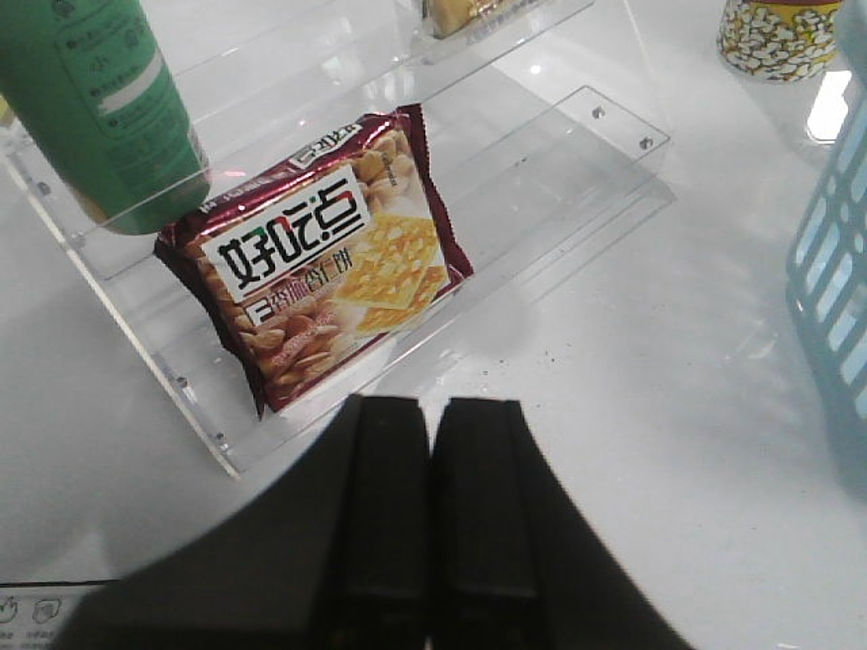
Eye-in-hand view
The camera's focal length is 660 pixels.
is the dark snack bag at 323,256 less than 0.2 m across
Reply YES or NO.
YES
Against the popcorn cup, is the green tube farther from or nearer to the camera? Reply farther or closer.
closer
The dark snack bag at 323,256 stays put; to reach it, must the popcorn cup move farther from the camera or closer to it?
closer
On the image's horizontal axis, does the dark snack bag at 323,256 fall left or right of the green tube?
right
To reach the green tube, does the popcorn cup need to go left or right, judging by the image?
left
